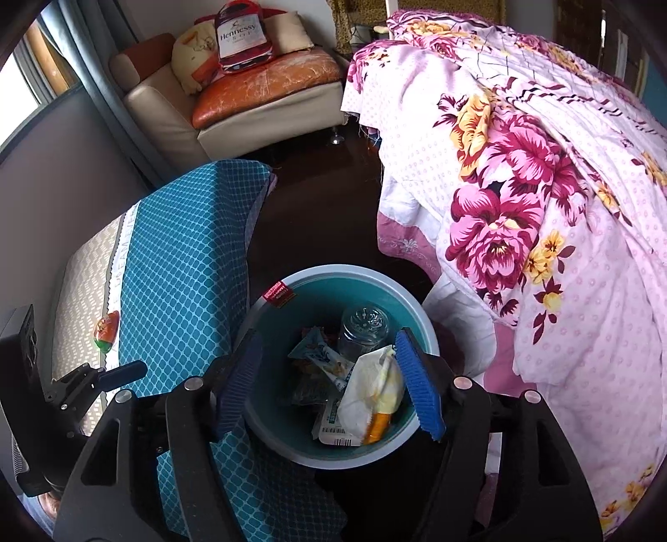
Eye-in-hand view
Give the depth of pixel (404, 424) relative to the camera. Answer: About 22.0cm.
Locate a teal bin with one point. It may not be in the frame, in which case answer "skip". Answer: (392, 284)
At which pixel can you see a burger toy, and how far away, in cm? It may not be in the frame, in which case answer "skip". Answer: skip
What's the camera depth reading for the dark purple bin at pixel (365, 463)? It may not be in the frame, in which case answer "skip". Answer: skip
